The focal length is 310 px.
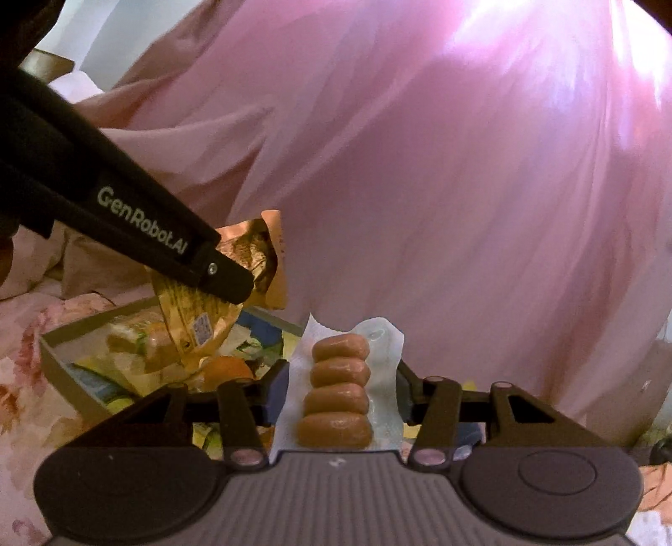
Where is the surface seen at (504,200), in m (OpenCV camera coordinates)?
(0.219, -0.121, 0.355)

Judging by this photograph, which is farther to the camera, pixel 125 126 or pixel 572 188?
pixel 125 126

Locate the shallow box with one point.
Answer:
(59, 361)

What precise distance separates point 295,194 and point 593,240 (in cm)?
49.8

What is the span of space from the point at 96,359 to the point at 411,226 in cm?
38.0

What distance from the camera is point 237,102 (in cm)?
39.0

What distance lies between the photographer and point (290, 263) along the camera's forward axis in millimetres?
441

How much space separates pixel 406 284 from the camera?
399mm

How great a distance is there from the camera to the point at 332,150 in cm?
43.1

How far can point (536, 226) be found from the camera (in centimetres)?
35.9

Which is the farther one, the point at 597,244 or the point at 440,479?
the point at 597,244

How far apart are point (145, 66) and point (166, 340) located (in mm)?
432

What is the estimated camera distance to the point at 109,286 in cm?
35.0

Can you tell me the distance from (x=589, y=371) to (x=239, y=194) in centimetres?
59.2

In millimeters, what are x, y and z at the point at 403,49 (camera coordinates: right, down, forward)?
(105, -386, 377)

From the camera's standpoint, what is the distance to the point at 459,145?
37.7 centimetres

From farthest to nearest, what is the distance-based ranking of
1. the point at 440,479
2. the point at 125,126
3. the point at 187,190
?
1. the point at 125,126
2. the point at 187,190
3. the point at 440,479

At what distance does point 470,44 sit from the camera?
1.263 ft
